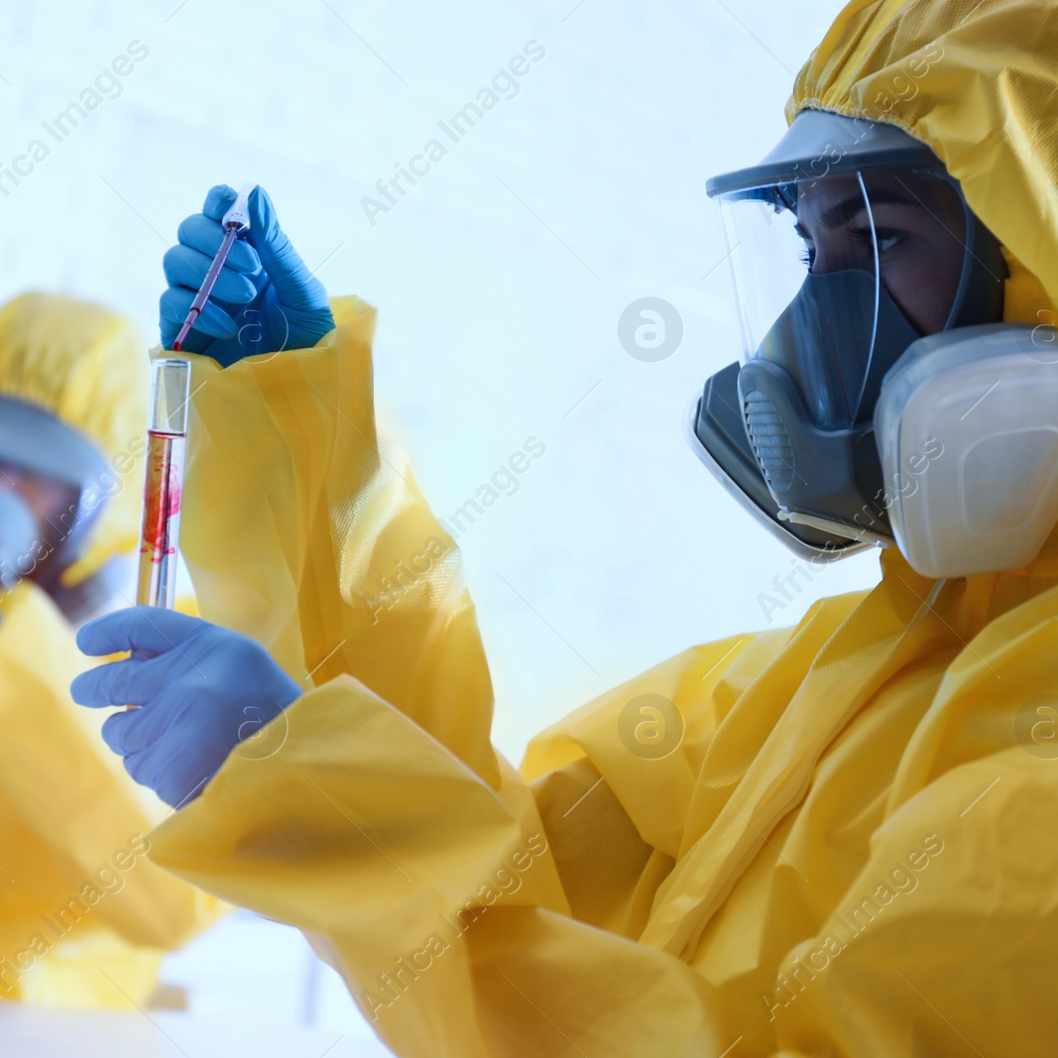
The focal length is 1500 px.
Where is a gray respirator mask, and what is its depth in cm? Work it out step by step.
Pixel: (886, 362)
Edge pixels: (778, 143), (989, 571)
Apparent size = √((989 − 778)² + (571 − 143)²) = 477 px
Real size ≈ 23.4 cm
Depth = focal length × real size / apparent size = 1500 × 23.4 / 477 = 73.6 cm
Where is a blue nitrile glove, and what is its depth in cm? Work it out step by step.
Pixel: (179, 695)
Edge pixels: (79, 647), (279, 743)
Apparent size = √((279 − 79)² + (743 − 647)²) = 222 px
Real size ≈ 10.6 cm
Depth = focal length × real size / apparent size = 1500 × 10.6 / 222 = 71.6 cm
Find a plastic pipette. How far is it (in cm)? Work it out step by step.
Pixel: (228, 238)
Edge pixels: (176, 351), (252, 184)
Apparent size = √((252 − 176)² + (351 − 184)²) = 183 px
Real size ≈ 10.0 cm
Depth = focal length × real size / apparent size = 1500 × 10.0 / 183 = 82.0 cm
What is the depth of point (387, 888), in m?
0.655
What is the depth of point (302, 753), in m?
0.664
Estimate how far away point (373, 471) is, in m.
0.841
